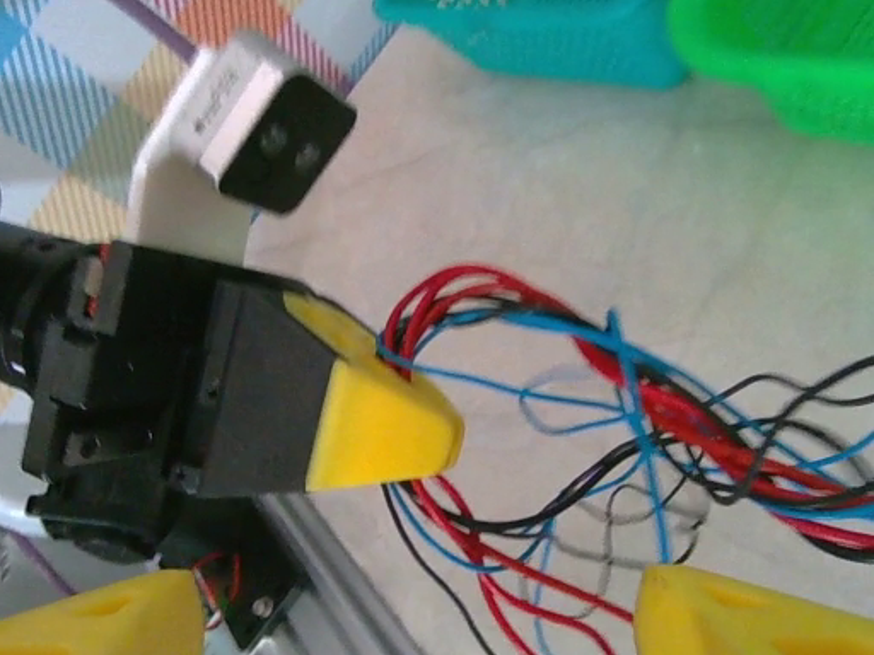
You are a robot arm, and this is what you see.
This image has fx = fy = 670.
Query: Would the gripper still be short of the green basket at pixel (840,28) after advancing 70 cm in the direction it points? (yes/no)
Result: no
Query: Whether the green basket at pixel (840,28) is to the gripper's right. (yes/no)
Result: yes
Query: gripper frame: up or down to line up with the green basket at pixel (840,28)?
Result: up
